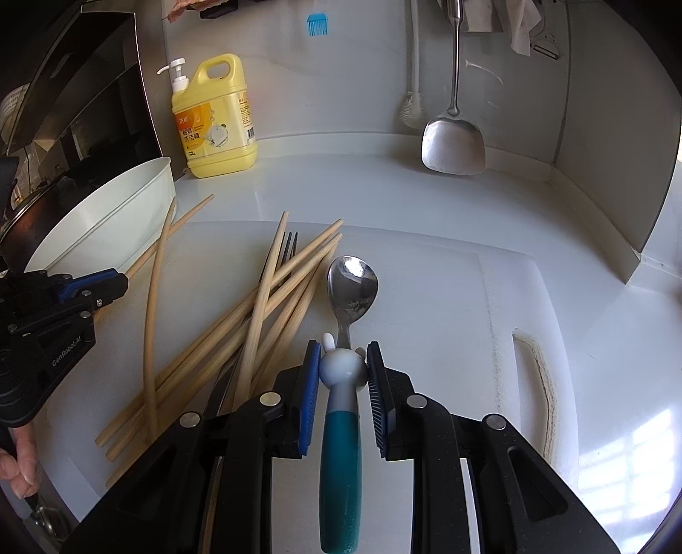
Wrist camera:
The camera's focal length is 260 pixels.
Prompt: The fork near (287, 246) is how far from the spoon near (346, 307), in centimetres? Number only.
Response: 7.3

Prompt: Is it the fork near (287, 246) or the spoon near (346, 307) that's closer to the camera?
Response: spoon

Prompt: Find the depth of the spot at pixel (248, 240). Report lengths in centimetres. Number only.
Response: 22.2

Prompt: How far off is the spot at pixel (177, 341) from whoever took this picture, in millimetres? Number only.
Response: 149

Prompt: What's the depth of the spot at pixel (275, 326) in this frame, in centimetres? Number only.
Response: 14.5

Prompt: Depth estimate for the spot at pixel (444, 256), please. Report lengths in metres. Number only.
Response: 0.192

